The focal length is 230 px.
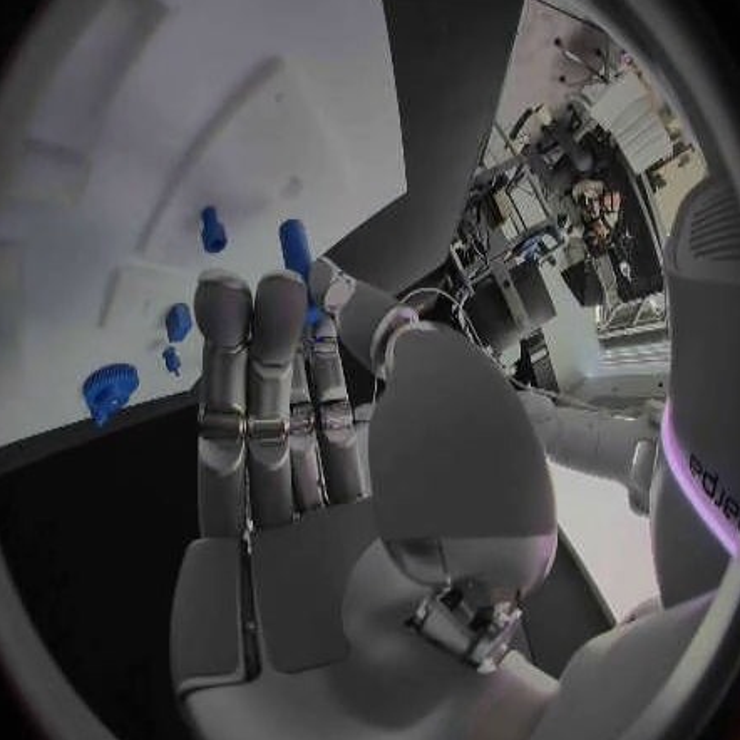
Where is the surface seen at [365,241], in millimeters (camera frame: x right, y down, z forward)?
(-4, -125, 257)

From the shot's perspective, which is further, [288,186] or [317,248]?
[317,248]

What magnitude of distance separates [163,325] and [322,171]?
6.34 inches

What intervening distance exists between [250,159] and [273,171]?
18 mm

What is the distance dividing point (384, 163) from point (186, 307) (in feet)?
0.588

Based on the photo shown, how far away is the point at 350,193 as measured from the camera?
0.160 metres

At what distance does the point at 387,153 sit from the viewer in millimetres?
138

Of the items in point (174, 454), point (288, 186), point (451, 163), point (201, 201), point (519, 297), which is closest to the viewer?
point (201, 201)

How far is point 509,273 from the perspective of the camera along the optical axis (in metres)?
1.082

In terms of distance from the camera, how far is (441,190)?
0.227m

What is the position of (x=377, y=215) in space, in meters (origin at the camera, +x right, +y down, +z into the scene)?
(0.009, -0.130, 0.216)

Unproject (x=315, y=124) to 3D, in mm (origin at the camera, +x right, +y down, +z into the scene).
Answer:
(-28, -105, 91)

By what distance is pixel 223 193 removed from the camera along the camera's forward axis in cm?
9.1

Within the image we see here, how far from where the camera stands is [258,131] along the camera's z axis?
7.6cm

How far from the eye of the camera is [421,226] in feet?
0.976

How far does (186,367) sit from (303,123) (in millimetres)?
267

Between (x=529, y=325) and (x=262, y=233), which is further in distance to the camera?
(x=529, y=325)

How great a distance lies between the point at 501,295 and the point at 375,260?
3.535ft

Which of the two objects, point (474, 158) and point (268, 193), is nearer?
point (268, 193)

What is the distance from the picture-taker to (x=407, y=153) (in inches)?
6.02

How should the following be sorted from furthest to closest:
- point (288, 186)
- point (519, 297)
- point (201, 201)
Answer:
point (519, 297), point (288, 186), point (201, 201)

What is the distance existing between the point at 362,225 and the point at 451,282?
4.386 ft

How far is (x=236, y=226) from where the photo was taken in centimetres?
11.7
